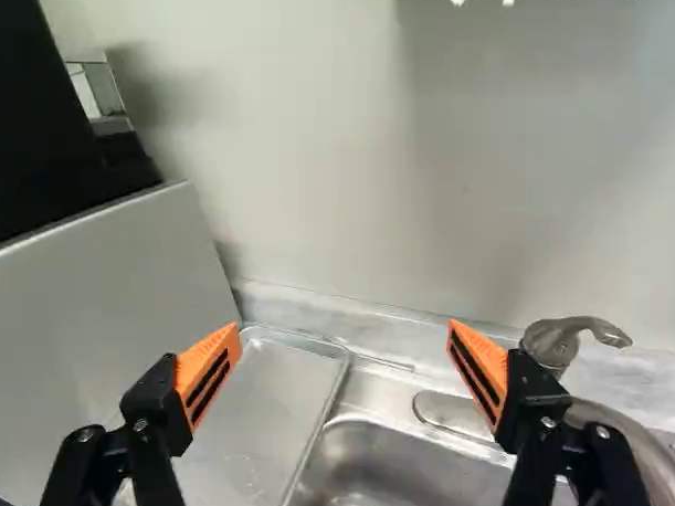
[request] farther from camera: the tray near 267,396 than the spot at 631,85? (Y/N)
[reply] Y
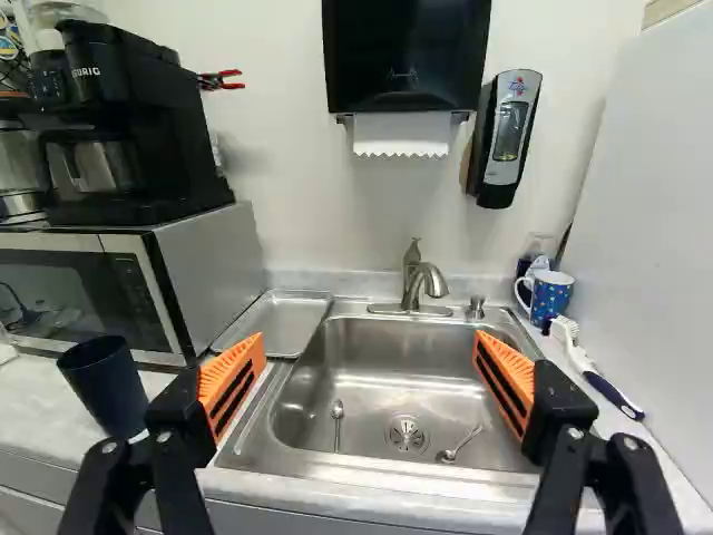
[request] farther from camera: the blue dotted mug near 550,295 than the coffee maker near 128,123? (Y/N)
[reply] Y
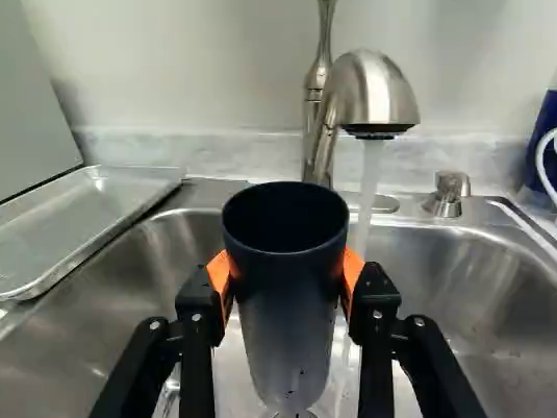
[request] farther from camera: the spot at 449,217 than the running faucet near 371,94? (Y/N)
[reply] Y
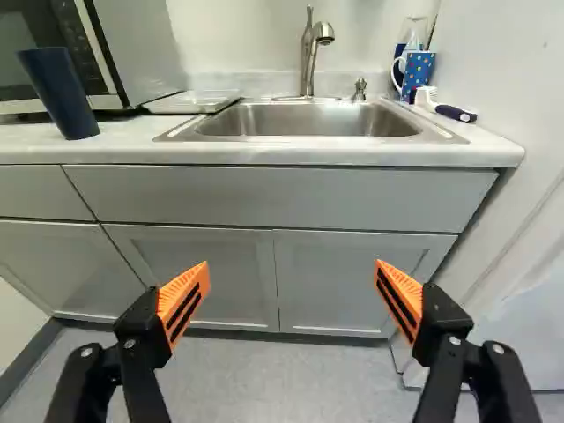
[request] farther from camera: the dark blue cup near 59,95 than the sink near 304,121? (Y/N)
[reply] N
